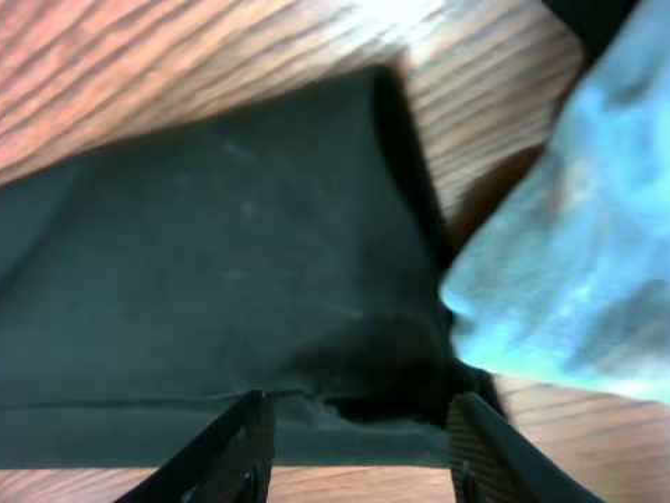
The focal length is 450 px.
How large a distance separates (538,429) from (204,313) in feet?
0.46

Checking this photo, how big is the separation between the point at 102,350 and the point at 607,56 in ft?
0.76

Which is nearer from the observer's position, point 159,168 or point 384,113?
point 384,113

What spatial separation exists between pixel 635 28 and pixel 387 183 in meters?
0.07

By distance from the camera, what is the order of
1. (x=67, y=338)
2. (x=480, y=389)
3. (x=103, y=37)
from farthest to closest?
(x=67, y=338) → (x=480, y=389) → (x=103, y=37)

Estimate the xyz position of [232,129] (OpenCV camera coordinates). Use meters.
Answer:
(-0.031, -0.038, 0.141)

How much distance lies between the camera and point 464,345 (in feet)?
0.43

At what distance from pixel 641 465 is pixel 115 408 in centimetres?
25.3

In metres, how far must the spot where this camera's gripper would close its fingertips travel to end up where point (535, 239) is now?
0.06

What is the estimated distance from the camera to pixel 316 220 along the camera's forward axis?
14.7cm

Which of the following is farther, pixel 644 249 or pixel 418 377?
pixel 418 377

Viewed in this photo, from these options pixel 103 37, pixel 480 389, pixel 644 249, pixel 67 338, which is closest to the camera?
pixel 644 249

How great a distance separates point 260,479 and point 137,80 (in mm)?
122

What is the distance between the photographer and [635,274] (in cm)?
11.2

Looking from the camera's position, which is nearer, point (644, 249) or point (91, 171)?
point (644, 249)

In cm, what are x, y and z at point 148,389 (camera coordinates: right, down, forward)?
(-9.2, 6.9, 23.0)

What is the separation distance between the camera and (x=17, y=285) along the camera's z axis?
0.704 ft

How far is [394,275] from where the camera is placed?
0.15 m

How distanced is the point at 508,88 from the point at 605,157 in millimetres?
29

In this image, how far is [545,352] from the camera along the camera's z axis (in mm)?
117

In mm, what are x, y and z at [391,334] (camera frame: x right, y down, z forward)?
(21, 30, 163)

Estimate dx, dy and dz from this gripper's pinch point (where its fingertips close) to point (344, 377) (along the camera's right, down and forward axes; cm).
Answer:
(-0.1, 1.6, 8.5)

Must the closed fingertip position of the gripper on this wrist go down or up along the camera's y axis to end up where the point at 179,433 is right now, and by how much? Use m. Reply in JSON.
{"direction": "down", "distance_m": 0.066}

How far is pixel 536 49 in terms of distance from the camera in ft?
0.35

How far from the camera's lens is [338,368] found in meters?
0.18

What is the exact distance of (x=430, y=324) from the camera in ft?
0.51

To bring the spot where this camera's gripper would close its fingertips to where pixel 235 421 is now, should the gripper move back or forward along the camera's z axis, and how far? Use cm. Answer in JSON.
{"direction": "back", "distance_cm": 1.7}
